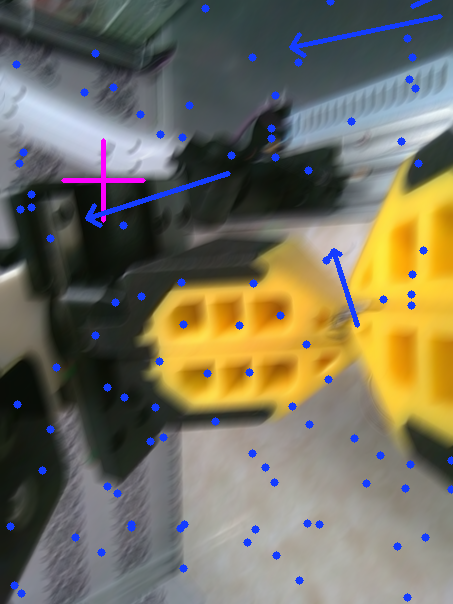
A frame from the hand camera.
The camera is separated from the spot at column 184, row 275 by 4 inches.
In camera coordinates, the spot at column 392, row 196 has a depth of 3 inches.
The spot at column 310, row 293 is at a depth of 4 inches.
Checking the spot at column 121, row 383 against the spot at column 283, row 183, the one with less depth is the spot at column 121, row 383.
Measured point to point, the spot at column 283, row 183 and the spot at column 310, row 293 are 14 inches apart.
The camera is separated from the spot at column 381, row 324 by 3 inches.
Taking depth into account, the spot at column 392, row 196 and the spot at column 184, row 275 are 2 inches apart.
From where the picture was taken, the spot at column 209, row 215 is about 15 inches away.
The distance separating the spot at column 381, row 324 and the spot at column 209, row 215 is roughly 13 inches.
